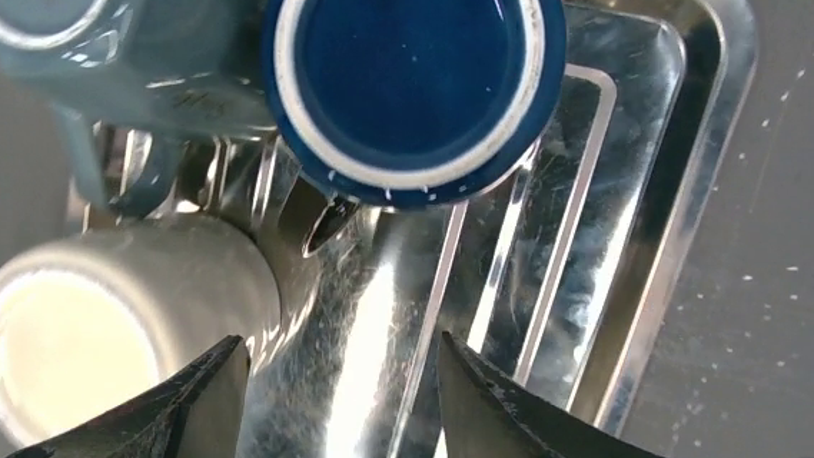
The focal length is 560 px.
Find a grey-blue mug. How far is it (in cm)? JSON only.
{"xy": [129, 23], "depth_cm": 13.3}
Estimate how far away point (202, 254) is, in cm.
21.2
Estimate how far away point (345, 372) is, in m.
0.258
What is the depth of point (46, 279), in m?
0.177
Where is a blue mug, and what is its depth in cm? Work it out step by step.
Position in the image: (415, 42)
Edge pixels: (265, 66), (564, 66)
Size in pixels = 564 - 265 = 299 px
Real size ~ 7.9 cm
Depth = focal length * real size / size in pixels = 560 * 7.9 / 299 = 14.8 cm
